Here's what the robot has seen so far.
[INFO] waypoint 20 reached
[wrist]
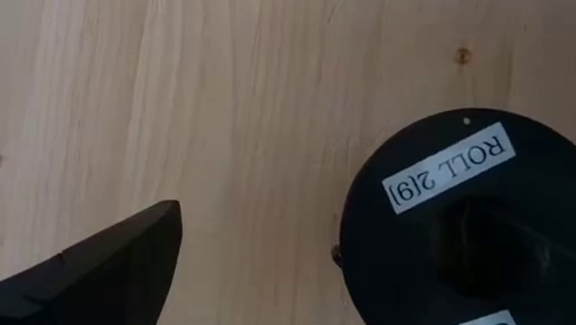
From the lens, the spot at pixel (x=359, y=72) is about 5.6 inches away.
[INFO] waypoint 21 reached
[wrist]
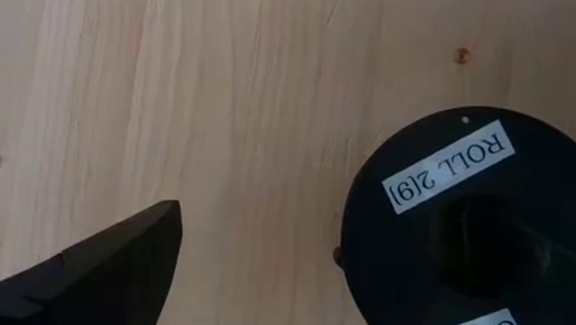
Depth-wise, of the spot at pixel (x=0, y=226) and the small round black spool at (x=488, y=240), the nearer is the small round black spool at (x=488, y=240).
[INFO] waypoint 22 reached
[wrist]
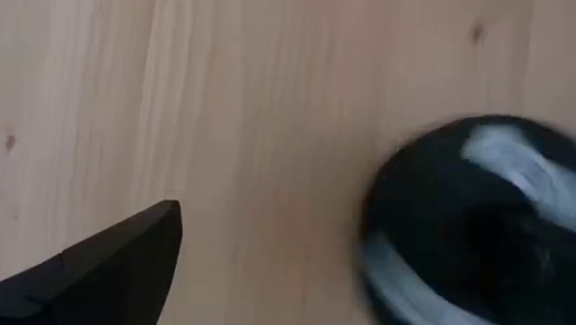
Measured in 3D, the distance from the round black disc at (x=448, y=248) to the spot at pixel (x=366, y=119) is 2.0 inches.
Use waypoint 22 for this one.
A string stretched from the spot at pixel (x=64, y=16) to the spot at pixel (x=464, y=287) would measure 6.6 inches.
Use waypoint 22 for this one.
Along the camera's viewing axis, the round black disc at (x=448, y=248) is 4.3 inches out.
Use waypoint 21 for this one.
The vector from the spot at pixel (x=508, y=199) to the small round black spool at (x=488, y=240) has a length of 0.4 inches.
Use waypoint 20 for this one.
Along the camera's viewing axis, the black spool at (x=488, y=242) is 4.0 inches out.
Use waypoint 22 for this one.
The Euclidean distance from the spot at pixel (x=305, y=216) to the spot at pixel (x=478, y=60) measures 3.0 inches.
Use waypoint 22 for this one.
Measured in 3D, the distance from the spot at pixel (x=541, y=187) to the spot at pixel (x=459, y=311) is 1.5 inches.
